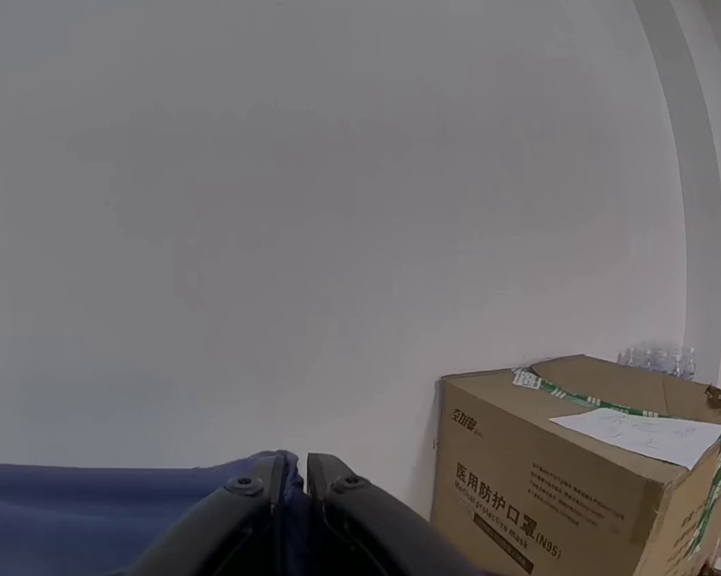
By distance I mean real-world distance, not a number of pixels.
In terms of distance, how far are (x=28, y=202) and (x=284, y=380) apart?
2.213 ft

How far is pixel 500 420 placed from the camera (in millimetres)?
642

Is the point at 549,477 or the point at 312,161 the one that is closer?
the point at 549,477

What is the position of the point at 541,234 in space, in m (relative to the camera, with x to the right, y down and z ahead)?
(0.495, -0.144, 0.984)

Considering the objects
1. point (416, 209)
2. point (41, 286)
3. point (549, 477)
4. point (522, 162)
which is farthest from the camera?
point (522, 162)

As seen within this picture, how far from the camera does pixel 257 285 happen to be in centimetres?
76.9

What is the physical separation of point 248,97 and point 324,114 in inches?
6.71

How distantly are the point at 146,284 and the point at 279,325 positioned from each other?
0.288m

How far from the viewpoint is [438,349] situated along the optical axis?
917mm

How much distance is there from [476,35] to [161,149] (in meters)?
0.862

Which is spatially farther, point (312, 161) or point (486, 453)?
point (312, 161)

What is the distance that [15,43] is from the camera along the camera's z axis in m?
0.519

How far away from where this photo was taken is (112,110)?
63.1 centimetres

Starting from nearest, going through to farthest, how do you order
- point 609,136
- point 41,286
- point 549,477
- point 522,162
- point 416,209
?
1. point 549,477
2. point 41,286
3. point 416,209
4. point 522,162
5. point 609,136

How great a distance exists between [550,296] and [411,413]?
0.501 metres

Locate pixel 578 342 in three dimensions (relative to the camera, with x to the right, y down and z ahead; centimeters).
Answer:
(65.4, 15.7, 104.3)

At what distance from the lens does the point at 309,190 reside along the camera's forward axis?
2.597 feet

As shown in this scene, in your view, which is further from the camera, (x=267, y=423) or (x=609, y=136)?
(x=609, y=136)

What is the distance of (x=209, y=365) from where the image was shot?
2.430ft

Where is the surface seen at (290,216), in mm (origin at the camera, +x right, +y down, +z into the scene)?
(-144, -150, 782)

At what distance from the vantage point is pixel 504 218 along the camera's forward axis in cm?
94.5

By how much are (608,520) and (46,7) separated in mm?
1455

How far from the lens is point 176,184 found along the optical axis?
0.695 metres
